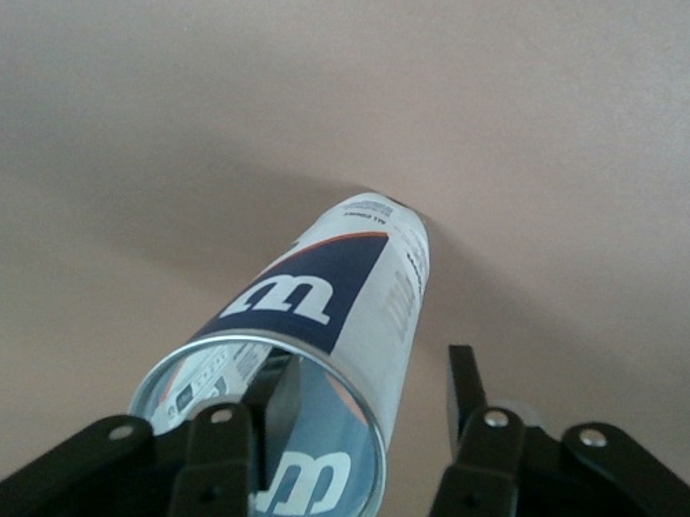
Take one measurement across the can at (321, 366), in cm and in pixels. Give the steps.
True size ≈ 7.2 cm
Endpoints: (248, 285), (389, 441)
Size in the image = √((389 - 248)² + (441 - 285)²) = 210 px
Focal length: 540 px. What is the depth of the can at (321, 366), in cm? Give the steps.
Distance = focal length × true size / size in the image = 540 × 7.2 / 210 = 18.5 cm
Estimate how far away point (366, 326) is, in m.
0.182
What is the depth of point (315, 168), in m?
0.345
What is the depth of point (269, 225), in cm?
35.7
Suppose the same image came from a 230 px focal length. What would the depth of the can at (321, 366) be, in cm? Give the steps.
Distance = focal length × true size / size in the image = 230 × 7.2 / 210 = 7.9 cm
